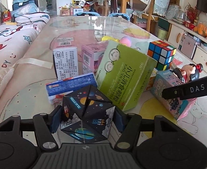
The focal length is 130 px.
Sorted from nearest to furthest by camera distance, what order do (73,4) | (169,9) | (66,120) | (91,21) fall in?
1. (66,120)
2. (91,21)
3. (169,9)
4. (73,4)

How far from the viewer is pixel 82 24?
77.2cm

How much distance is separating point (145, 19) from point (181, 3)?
75.3 centimetres

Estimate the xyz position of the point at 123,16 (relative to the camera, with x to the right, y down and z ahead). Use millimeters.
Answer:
(203, -628, 1084)

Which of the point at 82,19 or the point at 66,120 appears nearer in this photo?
the point at 66,120

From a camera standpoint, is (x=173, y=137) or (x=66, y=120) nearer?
(x=173, y=137)

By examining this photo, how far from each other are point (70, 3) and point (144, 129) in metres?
4.00

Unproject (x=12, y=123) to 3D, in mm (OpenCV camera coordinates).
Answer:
(-69, 30, 78)

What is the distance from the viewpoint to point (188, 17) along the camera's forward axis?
4.164ft

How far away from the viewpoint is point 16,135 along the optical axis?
59 millimetres

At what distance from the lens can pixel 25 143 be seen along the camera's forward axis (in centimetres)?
5.6

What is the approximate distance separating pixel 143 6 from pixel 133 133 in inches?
81.98

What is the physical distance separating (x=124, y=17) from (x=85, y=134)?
46.98 inches

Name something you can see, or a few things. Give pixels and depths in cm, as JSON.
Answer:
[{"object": "black space-print puzzle cube", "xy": [86, 114], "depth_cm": 12.0}]

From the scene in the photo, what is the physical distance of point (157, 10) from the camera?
1.57 m

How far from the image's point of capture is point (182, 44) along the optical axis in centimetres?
133.8

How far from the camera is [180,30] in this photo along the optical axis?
132.3cm

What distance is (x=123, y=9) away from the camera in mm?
1878
